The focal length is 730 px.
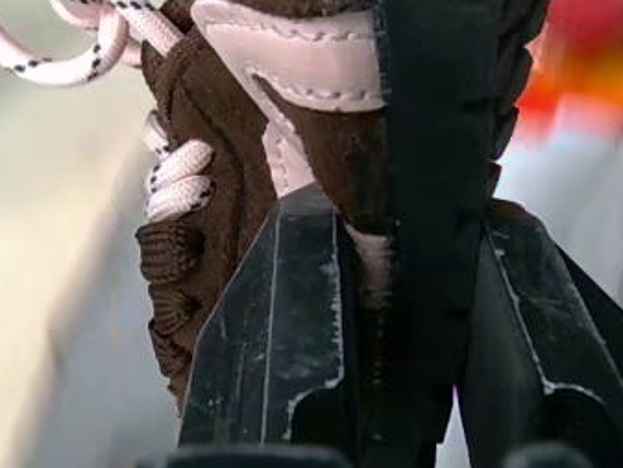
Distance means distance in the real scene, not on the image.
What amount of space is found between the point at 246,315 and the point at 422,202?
0.020 m

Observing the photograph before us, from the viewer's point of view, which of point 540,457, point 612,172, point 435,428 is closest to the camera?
point 540,457

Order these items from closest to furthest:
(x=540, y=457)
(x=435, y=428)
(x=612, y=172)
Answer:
(x=540, y=457), (x=435, y=428), (x=612, y=172)

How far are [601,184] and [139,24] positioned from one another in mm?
211

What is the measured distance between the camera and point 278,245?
7.7cm

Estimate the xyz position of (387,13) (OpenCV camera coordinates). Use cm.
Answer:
(0.7, -1.9, 6.3)

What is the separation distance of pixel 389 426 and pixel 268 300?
0.034m

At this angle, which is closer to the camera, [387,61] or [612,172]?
[387,61]

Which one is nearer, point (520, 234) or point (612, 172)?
point (520, 234)

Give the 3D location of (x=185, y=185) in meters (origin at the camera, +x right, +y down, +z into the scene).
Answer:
(-0.021, -0.008, 0.122)

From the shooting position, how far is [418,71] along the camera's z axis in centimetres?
6.5

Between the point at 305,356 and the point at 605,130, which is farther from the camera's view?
the point at 605,130

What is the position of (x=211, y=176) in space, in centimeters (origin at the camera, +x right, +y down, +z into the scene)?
(-1.6, -1.0, 12.2)

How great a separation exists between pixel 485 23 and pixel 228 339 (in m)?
0.037

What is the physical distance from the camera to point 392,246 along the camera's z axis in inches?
3.05

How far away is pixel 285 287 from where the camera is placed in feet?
0.233

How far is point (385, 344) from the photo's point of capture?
86 millimetres

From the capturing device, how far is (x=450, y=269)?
77 millimetres

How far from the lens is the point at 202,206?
0.123 m

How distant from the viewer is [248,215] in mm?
121

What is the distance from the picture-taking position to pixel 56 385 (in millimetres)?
262

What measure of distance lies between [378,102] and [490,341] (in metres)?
0.027
